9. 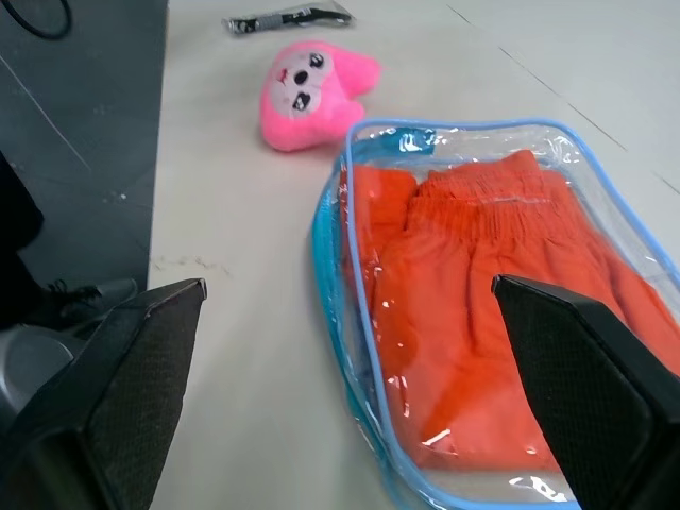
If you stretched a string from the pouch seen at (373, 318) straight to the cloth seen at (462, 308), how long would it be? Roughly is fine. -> 0.05 m
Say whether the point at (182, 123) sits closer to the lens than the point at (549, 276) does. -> no
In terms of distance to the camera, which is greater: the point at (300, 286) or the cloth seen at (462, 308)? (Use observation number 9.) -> the point at (300, 286)
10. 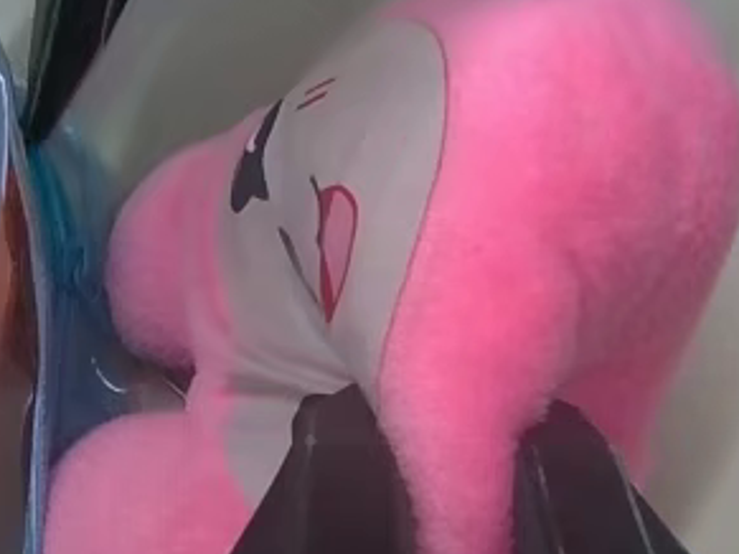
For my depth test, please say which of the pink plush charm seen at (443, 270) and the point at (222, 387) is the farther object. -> the point at (222, 387)
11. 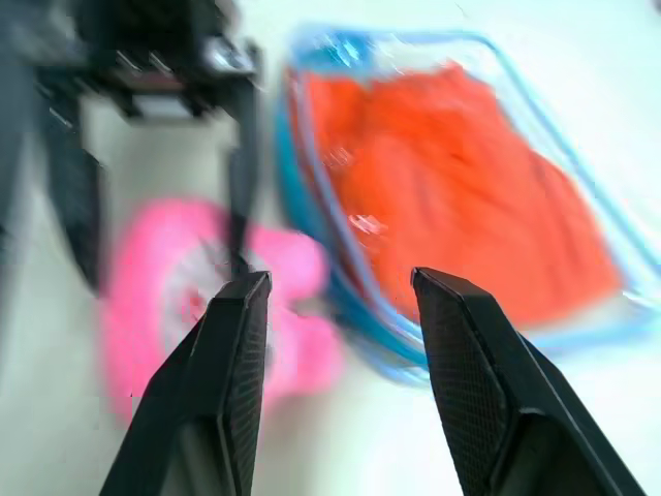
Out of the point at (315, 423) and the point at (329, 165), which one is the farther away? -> the point at (329, 165)
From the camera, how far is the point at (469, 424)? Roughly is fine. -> 0.07 m
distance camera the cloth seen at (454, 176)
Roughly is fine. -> 0.24 m
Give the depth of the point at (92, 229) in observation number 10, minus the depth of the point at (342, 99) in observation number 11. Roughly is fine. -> -0.11 m
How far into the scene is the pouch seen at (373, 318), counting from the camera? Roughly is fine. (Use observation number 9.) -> 0.21 m
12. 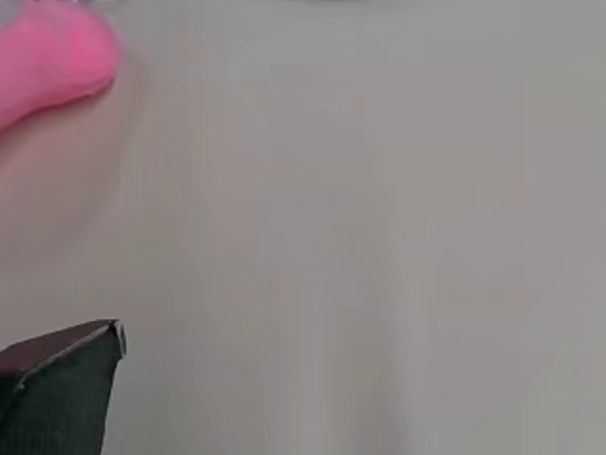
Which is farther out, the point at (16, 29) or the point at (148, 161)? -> the point at (148, 161)
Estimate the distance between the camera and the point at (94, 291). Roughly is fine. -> 0.20 m
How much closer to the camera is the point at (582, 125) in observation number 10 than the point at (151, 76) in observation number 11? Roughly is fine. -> 0.07 m
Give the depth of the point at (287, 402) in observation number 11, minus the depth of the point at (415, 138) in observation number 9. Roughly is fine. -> -0.12 m
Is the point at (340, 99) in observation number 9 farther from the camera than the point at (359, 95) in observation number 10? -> yes
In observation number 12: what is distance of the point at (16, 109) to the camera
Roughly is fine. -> 0.20 m
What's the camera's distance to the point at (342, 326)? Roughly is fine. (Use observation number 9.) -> 0.21 m
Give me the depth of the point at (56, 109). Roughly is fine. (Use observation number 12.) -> 0.23 m
